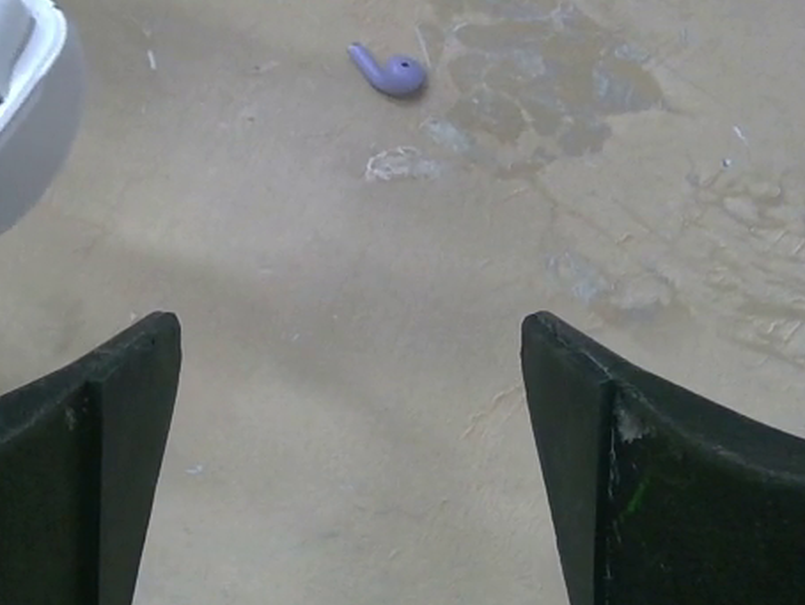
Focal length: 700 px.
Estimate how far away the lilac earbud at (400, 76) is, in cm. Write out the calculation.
Physical size ≈ 2.9 cm
Edges: (356, 64), (425, 83)
Size in the image = √((425 − 356)² + (83 − 64)²) = 72 px
Distance = focal length × physical size / size in the image = 700 × 2.9 / 72 = 28.2 cm
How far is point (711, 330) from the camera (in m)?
0.241
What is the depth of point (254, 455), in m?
0.248
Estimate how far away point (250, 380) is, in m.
0.255
